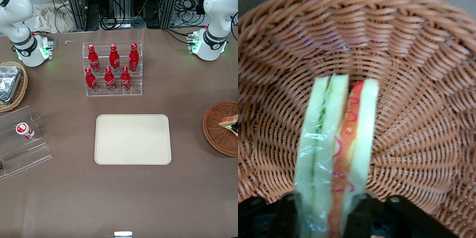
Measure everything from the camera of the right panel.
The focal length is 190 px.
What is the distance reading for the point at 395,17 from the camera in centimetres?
13.6

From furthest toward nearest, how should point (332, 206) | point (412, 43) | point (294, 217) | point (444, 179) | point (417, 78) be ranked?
point (444, 179) → point (417, 78) → point (412, 43) → point (332, 206) → point (294, 217)

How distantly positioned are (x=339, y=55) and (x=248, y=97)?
0.093 m

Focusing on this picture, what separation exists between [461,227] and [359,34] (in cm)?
14.6

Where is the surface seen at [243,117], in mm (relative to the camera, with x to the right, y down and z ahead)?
(-111, -2, 185)

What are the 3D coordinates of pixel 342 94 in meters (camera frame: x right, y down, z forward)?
(-0.011, -0.018, 0.145)

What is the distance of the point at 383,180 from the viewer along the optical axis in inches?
7.81

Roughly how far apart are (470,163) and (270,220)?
7.08 inches

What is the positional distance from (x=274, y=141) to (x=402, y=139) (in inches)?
5.11

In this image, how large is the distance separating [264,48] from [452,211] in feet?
0.770

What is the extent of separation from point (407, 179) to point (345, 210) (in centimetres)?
10.2

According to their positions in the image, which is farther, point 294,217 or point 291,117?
point 291,117

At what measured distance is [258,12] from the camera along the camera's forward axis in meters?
0.131

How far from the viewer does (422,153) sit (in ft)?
0.618

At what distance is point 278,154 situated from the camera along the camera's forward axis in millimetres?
202

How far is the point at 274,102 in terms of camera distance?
0.190 metres

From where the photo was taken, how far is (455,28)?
5.03 inches

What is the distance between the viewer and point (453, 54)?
143 millimetres

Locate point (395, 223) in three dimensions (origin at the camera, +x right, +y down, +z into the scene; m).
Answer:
(0.018, 0.048, 0.087)

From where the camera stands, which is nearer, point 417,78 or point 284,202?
point 284,202

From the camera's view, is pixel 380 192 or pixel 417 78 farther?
pixel 380 192

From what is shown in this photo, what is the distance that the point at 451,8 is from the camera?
126mm

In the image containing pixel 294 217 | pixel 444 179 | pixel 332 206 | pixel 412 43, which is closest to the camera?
pixel 294 217
